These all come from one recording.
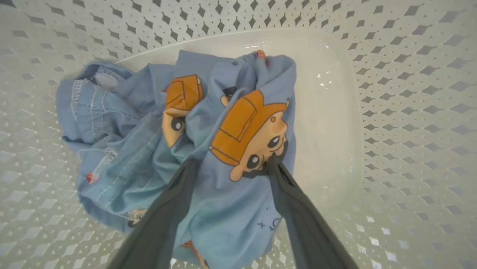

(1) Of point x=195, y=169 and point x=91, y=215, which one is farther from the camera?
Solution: My answer is point x=91, y=215.
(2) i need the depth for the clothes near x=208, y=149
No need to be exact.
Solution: It's roughly 9 cm from the lens.
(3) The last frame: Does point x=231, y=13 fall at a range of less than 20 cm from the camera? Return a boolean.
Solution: True
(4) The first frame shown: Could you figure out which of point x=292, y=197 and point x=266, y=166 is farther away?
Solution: Point x=266, y=166, I'd say.
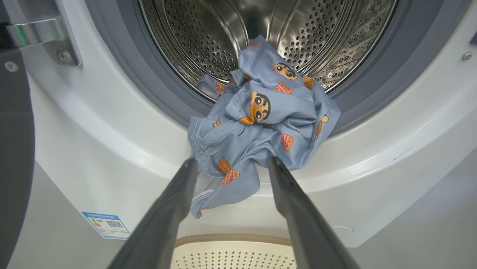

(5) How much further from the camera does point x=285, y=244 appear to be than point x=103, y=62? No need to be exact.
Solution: Point x=285, y=244 sits 13 cm further back.
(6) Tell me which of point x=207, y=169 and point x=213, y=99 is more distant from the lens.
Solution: Point x=213, y=99, I'd say.
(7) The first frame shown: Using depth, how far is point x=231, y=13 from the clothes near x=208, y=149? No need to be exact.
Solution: Roughly 10 cm.
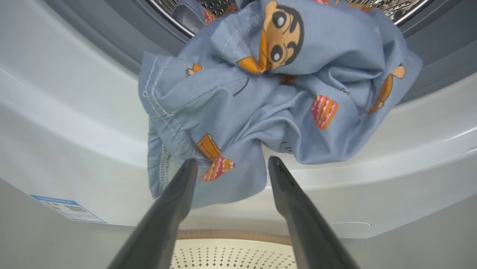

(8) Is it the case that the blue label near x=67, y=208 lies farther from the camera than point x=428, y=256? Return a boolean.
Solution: False
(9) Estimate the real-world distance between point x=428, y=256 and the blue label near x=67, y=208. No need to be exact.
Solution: approx 68 cm
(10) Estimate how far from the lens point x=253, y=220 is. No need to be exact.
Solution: It's 27 cm away.
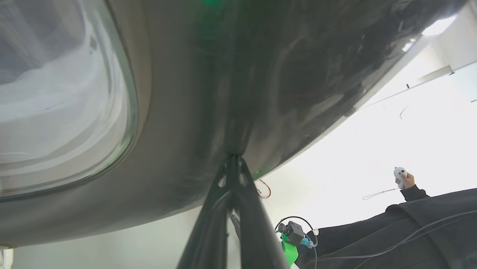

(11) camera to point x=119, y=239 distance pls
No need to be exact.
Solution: It's roughly 53 cm from the lens.
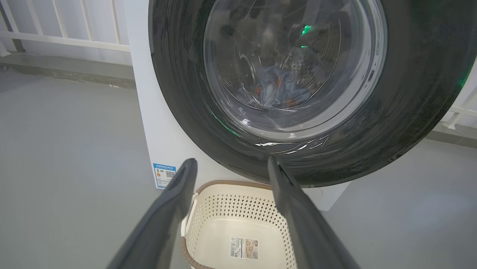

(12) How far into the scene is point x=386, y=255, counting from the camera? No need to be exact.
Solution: The camera is 51 cm from point x=386, y=255.
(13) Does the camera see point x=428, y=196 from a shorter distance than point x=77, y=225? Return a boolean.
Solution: False
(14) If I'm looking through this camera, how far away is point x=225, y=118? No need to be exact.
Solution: I'd estimate 40 cm.
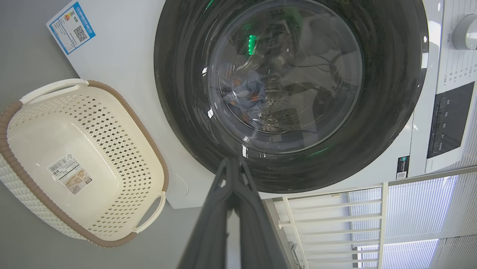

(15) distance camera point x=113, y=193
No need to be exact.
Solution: 45 cm.
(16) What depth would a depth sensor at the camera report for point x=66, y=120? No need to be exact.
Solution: About 39 cm from the camera.
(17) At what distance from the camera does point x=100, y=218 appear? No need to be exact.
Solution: 39 cm or so.
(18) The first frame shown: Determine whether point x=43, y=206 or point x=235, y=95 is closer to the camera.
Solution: The closer one is point x=235, y=95.
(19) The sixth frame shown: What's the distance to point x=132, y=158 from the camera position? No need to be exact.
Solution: Point x=132, y=158 sits about 45 cm away.
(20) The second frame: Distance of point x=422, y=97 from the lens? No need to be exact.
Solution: 19 cm.
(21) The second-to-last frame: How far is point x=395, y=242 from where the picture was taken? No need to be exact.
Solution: Its depth is about 54 cm.
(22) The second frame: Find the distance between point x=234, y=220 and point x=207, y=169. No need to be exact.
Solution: About 16 cm.
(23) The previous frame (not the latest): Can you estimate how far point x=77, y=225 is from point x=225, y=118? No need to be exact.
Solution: Around 49 cm.
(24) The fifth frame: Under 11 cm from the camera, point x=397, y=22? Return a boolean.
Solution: False
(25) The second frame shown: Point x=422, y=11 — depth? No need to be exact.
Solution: 15 cm or so.
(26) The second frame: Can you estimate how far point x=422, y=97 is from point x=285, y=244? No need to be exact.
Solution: Somewhere around 28 cm.
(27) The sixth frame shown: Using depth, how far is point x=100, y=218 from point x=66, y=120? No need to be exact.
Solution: About 23 cm.
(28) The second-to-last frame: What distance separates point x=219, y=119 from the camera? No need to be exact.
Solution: Approximately 40 cm.
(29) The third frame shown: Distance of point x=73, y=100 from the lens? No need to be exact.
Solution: Looks like 13 cm.
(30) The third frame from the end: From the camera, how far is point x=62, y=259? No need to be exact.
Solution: 40 cm from the camera.
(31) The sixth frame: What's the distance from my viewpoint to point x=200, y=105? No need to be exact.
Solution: Around 37 cm.
